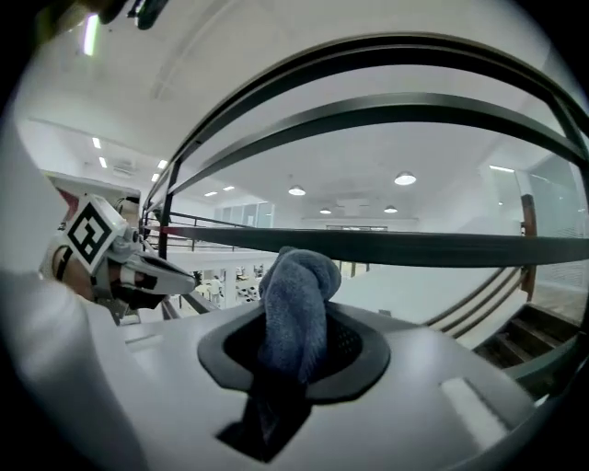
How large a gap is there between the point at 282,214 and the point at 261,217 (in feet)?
3.394

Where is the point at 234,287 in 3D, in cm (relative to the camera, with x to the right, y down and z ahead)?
(-198.5, 170.1, 394.5)

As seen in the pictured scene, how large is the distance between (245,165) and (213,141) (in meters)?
1.253

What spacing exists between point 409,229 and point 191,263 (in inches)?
341.09

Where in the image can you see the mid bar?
(414, 247)

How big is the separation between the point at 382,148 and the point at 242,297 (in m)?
6.494

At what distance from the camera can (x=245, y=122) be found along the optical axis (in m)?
2.823

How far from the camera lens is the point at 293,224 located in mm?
7459

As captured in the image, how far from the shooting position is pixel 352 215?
592.7 cm

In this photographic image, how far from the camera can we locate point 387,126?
251.7 cm

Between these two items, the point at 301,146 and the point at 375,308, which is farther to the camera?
the point at 301,146

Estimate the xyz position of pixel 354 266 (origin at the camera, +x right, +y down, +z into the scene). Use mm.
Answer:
(3123, 1855, 7280)

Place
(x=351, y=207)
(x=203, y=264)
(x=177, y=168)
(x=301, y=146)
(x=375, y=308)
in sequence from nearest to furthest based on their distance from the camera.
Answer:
(x=177, y=168) → (x=375, y=308) → (x=203, y=264) → (x=301, y=146) → (x=351, y=207)

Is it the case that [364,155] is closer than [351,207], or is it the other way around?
[364,155]

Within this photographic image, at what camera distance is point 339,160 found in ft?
13.360

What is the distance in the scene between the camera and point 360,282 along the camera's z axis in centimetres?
144.8

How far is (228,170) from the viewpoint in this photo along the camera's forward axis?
367.3cm

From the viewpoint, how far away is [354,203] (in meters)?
5.692

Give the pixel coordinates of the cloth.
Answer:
(294, 304)
